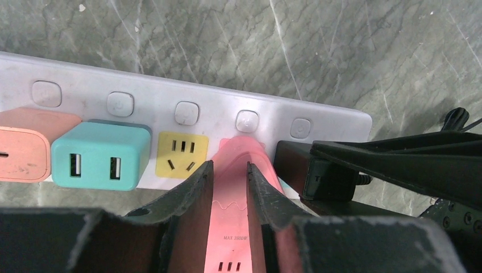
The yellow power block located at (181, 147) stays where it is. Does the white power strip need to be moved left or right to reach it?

Right

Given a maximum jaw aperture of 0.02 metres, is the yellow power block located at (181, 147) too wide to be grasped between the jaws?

Yes

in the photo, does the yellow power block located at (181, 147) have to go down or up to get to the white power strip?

Up

